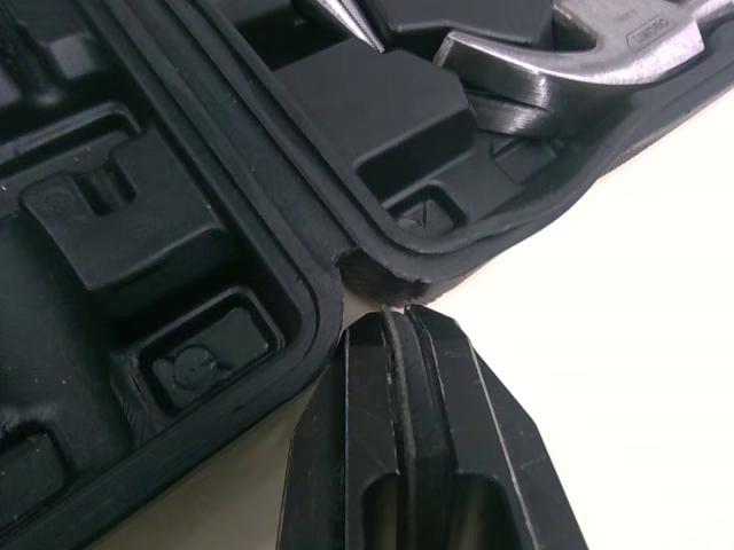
depth offset point 387,169 relative to point 56,417 (cm) = 2.1
range to point 325,117 (cm) = 10.5
camera depth of point 549,371 (cm) = 11.2
depth excess of point 487,111 over point 165,316 (cm) = 2.5
